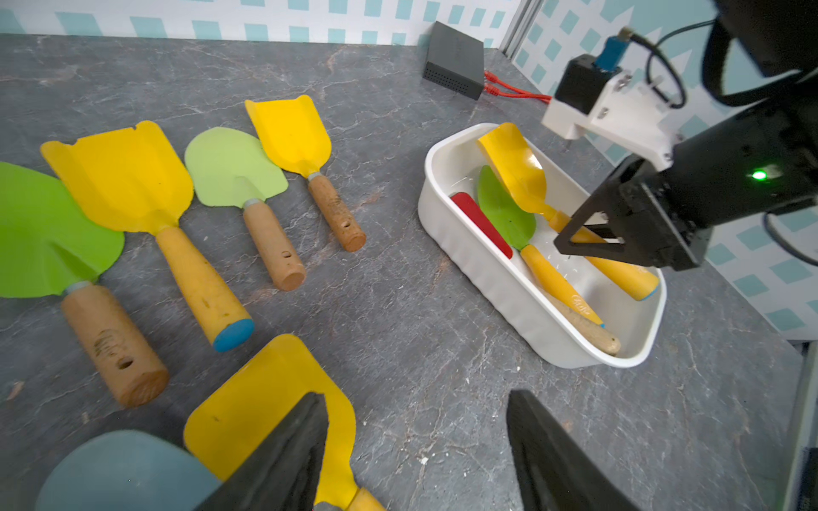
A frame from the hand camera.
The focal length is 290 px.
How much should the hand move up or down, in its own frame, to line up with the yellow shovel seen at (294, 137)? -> up 49 mm
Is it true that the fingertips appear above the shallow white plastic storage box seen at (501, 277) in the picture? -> no
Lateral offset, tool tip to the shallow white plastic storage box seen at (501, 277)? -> right 77 mm
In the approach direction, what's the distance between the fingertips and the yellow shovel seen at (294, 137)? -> 251 mm
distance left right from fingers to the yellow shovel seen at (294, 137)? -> left 123 mm
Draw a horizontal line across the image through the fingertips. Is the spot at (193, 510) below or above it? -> below
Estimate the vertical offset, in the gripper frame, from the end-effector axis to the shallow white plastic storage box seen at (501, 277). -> down 47 mm
